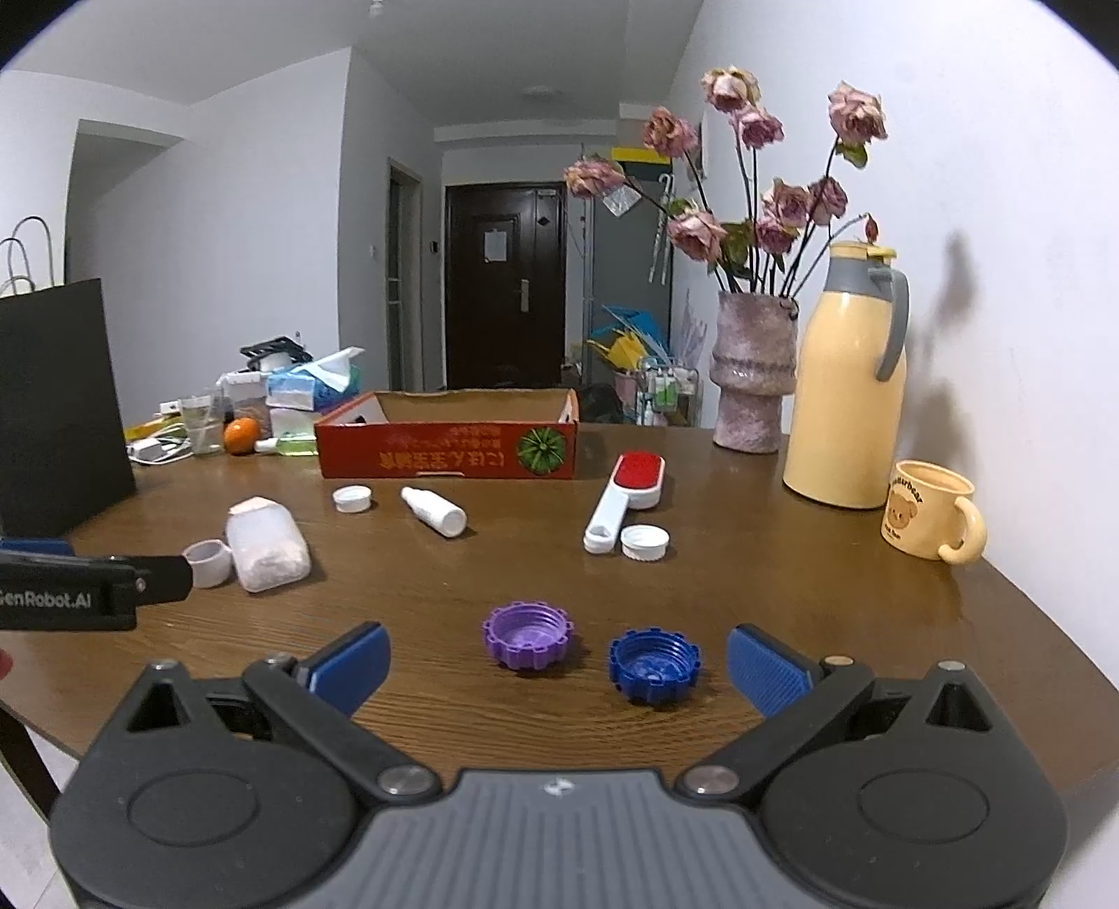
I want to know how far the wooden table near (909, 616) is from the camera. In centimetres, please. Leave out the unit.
34.6

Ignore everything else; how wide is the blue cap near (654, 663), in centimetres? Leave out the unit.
5.3

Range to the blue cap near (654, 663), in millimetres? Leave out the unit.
297

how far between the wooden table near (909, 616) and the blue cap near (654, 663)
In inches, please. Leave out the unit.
9.1

